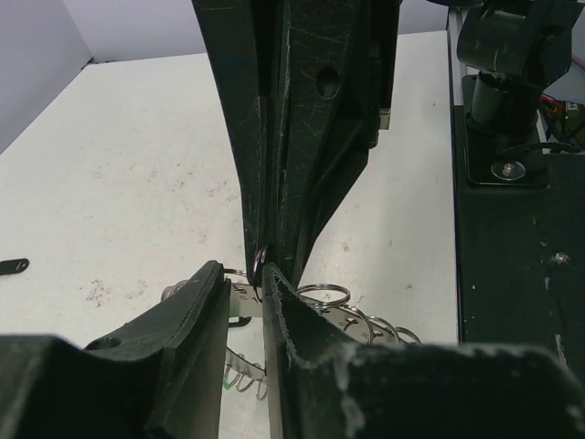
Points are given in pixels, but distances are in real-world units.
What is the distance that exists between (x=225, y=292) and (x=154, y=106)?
58.6 cm

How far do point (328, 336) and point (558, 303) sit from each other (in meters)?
0.323

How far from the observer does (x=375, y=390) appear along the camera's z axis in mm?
32

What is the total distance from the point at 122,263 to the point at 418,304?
30.7 cm

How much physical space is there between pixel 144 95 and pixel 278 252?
0.621 m

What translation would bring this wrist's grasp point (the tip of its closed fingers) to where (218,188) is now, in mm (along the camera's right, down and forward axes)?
(-73, -56, 335)

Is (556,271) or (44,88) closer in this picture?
(556,271)

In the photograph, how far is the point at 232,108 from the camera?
0.144 meters

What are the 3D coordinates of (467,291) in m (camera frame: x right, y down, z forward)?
(0.147, 0.061, 0.347)

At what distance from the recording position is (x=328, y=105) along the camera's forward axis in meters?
0.135

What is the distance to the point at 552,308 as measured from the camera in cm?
32.7

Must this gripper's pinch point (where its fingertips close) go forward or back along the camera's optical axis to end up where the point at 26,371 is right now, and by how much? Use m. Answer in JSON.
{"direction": "back", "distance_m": 0.118}

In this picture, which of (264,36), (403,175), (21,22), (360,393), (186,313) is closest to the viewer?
(360,393)

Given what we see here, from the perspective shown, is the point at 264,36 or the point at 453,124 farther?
the point at 453,124

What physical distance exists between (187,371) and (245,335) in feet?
0.942

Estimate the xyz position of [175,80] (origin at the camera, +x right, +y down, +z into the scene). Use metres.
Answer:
(-0.208, -0.246, 0.687)

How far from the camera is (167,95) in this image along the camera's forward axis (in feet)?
2.154

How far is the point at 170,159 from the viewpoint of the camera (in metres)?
0.539

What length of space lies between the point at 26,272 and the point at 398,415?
1.721ft

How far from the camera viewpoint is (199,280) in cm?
11.8

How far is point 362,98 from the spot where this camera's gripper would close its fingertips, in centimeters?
8.3

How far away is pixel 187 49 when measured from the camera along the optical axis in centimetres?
79.8

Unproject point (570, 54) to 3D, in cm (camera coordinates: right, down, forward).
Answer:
(24.4, -14.5, 37.1)

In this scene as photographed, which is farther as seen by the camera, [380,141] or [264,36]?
[380,141]

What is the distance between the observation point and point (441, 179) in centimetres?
43.5

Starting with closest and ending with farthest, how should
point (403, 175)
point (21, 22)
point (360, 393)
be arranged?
point (360, 393), point (403, 175), point (21, 22)

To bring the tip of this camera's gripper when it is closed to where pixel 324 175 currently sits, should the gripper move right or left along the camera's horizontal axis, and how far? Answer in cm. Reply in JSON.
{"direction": "right", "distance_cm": 3.1}
